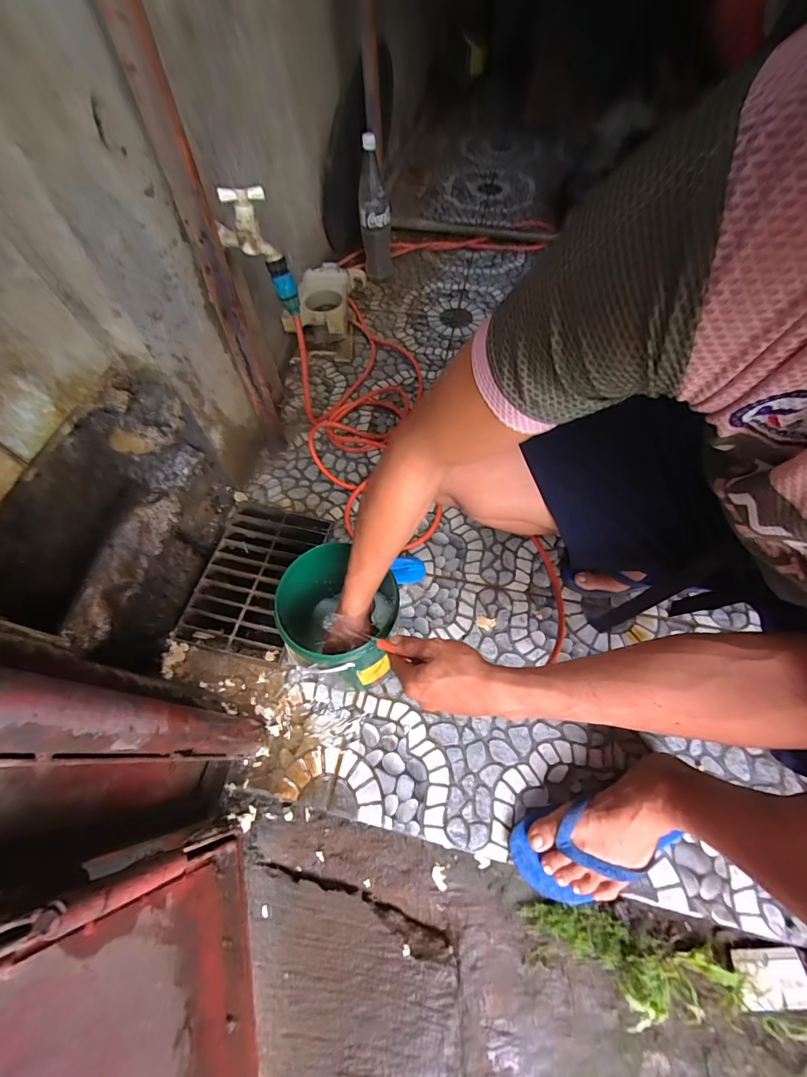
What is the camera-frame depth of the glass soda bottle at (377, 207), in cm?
112.5
